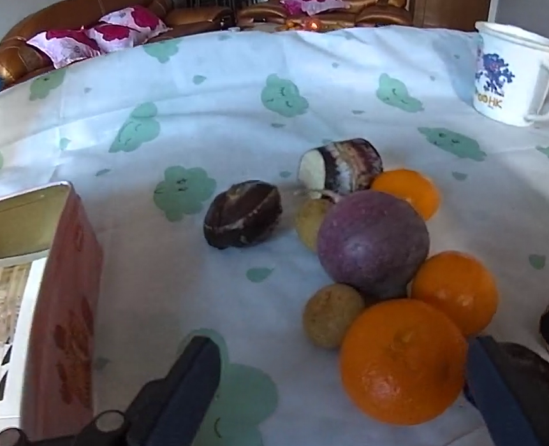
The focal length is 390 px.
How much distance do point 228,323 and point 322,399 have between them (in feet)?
0.185

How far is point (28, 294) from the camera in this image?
0.193 m

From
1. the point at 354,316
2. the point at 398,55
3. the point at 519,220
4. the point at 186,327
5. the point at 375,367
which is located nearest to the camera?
the point at 375,367

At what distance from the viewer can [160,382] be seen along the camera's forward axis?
0.085 metres

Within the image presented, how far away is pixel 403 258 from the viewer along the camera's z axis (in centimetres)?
15.4

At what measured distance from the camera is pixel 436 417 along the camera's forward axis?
0.128 metres

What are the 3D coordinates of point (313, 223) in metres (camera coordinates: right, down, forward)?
(0.020, 0.001, 0.203)

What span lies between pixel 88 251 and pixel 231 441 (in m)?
0.124

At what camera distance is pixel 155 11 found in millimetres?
3039

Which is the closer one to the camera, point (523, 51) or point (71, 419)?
point (71, 419)

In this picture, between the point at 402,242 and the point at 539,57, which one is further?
the point at 539,57

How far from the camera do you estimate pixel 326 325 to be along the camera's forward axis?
151mm

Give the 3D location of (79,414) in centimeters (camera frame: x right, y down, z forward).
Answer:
(-8.2, 7.4, 12.9)

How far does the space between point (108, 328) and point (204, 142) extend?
0.185 m

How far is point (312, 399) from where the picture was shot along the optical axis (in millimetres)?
142

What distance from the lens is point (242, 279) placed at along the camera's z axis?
0.196 m

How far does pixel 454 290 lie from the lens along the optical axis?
0.141 metres

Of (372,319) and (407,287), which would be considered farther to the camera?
(407,287)

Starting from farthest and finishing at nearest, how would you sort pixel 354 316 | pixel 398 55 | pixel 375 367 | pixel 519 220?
pixel 398 55
pixel 519 220
pixel 354 316
pixel 375 367

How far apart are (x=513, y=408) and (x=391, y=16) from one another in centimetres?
355.4

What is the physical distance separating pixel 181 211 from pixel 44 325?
12.8 cm

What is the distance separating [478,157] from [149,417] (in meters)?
0.299

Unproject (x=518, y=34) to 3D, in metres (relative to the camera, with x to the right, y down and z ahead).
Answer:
(0.257, -0.216, 0.332)
